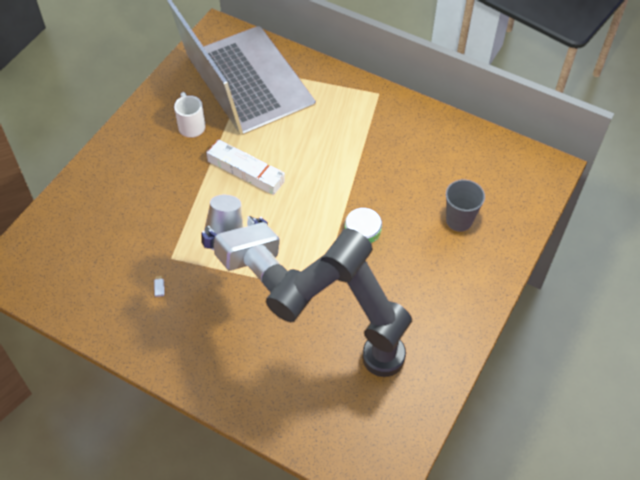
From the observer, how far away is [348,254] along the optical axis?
165.0 cm

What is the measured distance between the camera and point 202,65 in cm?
224.8

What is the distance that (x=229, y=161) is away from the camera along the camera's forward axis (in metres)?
2.17

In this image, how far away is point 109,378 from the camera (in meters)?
2.65

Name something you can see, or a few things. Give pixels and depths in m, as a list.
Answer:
- cup (464, 200): 2.106 m
- box (246, 167): 2.157 m

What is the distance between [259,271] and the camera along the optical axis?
1.75m

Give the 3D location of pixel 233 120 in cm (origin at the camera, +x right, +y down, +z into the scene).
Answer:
(-21.5, -29.8, 223.8)

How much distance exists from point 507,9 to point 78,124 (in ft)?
5.00

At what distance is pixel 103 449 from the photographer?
252.4 centimetres

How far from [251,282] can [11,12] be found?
180.3cm

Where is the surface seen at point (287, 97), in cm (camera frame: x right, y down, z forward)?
(-8.4, -36.7, 231.6)

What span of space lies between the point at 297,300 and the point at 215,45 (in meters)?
1.01

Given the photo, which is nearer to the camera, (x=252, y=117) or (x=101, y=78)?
(x=252, y=117)

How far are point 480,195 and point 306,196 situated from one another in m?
0.41

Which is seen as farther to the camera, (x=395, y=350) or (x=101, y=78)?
(x=101, y=78)

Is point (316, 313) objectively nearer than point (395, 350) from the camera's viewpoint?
No

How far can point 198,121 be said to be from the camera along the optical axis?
2.22 m

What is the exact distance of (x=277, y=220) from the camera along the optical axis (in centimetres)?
211.6
